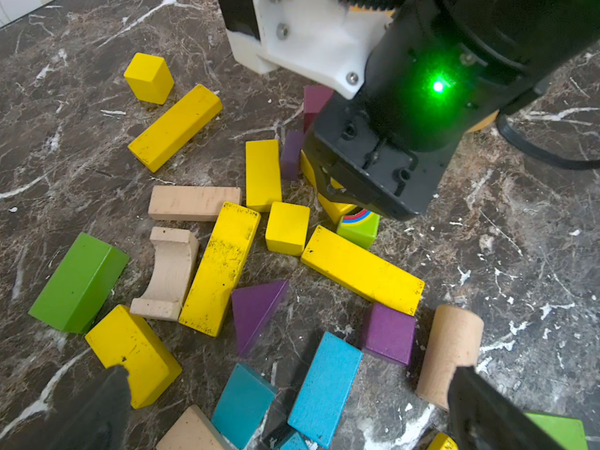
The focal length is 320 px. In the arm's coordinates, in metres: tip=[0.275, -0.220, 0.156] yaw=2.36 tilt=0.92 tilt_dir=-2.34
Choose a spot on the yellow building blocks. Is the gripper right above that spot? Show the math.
Yellow building blocks: pixel (219, 269)
Where the gripper would land: (293, 374)
Error right in the picture ≈ -0.054 m
Error up in the picture ≈ 0.066 m
Picture right, in the arm's axes = (cos(yaw), sin(yaw)) = (cos(2.36), sin(2.36)) = (-0.710, 0.704)
Picture up, in the arm's axes = (-sin(yaw), cos(yaw)) = (-0.704, -0.710)
Move = error right · picture right + error up · picture up = -0.054 · (-0.710, 0.704) + 0.066 · (-0.704, -0.710) = (-0.008, -0.085) m
Target = tip + move = (0.275, -0.220) + (-0.008, -0.085) = (0.267, -0.305) m
Length of the move = √((-0.008)² + (-0.085)²) = 0.085 m
Lined up (within 0.02 m)? 0.085 ≥ 0.02, so no
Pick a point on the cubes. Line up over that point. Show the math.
Cubes: pixel (148, 76)
Where the gripper would land: (293, 374)
Error right in the picture ≈ -0.134 m
Error up in the picture ≈ 0.235 m
Picture right, in the arm's axes = (cos(yaw), sin(yaw)) = (cos(2.36), sin(2.36)) = (-0.710, 0.704)
Picture up, in the arm's axes = (-sin(yaw), cos(yaw)) = (-0.704, -0.710)
Move = error right · picture right + error up · picture up = -0.134 · (-0.710, 0.704) + 0.235 · (-0.704, -0.710) = (-0.070, -0.261) m
Target = tip + move = (0.275, -0.220) + (-0.070, -0.261) = (0.205, -0.481) m
Length of the move = √((-0.070)² + (-0.261)²) = 0.270 m
Lined up already (within 0.02 m)? 0.270 ≥ 0.02, so no
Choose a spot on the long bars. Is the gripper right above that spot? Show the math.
Long bars: pixel (362, 269)
Where the gripper would land: (293, 374)
Error right in the picture ≈ 0.053 m
Error up in the picture ≈ 0.067 m
Picture right, in the arm's axes = (cos(yaw), sin(yaw)) = (cos(2.36), sin(2.36)) = (-0.710, 0.704)
Picture up, in the arm's axes = (-sin(yaw), cos(yaw)) = (-0.704, -0.710)
Move = error right · picture right + error up · picture up = 0.053 · (-0.710, 0.704) + 0.067 · (-0.704, -0.710) = (-0.085, -0.010) m
Target = tip + move = (0.275, -0.220) + (-0.085, -0.010) = (0.190, -0.230) m
Length of the move = √((-0.085)² + (-0.010)²) = 0.086 m
Lined up (within 0.02 m)? 0.086 ≥ 0.02, so no
